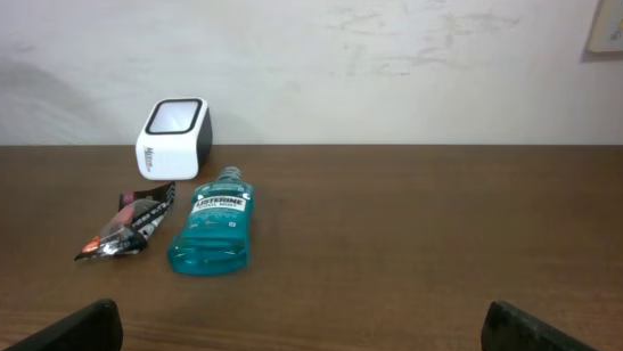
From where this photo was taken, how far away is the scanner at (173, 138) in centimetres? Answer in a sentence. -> The camera is 51.5 cm from the scanner at (173, 138).
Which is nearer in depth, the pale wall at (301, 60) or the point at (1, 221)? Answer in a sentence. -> I'd say the point at (1, 221).
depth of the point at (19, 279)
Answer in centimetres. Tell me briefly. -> Estimated at 35.9 cm.
